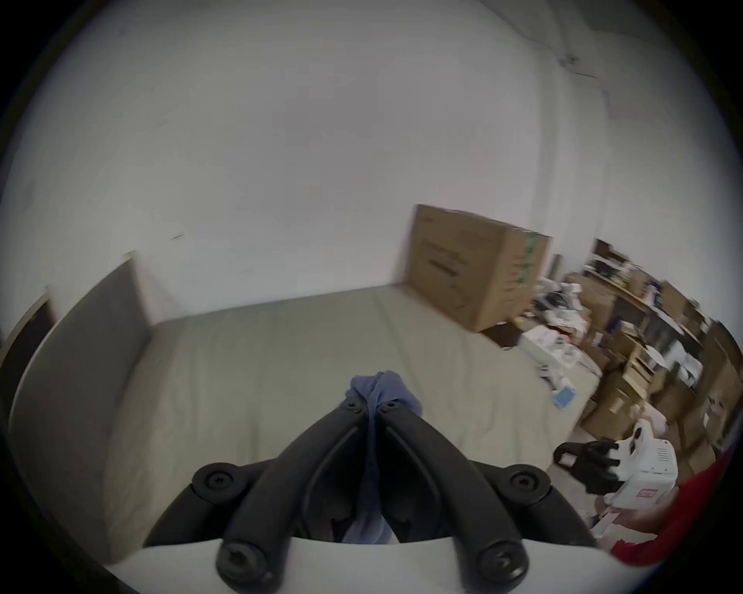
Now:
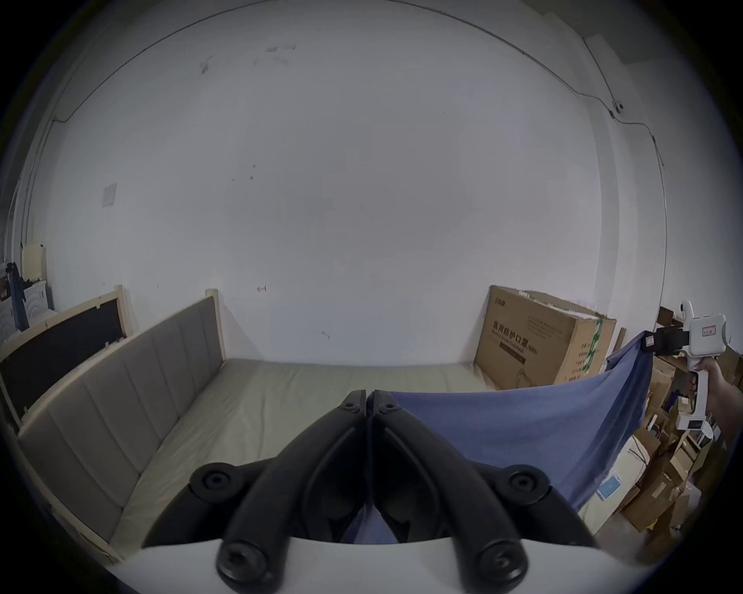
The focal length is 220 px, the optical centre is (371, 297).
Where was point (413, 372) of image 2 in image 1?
[343, 298]
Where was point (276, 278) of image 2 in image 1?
[188, 223]
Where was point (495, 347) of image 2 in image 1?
[425, 264]
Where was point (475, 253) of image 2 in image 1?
[396, 172]
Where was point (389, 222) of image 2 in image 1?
[300, 145]
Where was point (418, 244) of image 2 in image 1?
[333, 165]
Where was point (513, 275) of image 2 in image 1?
[438, 194]
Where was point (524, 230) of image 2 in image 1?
[449, 150]
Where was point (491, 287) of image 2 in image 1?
[417, 206]
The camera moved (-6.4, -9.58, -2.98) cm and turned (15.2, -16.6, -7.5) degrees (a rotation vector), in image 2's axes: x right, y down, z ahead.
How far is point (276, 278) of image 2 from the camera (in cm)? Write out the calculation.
In image 1: (188, 223)
Lens distortion: too large to triangulate
Depth: about 101.1 cm
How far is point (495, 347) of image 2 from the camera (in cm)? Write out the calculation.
In image 1: (425, 264)
Lens distortion: too large to triangulate
Depth: about 110.3 cm
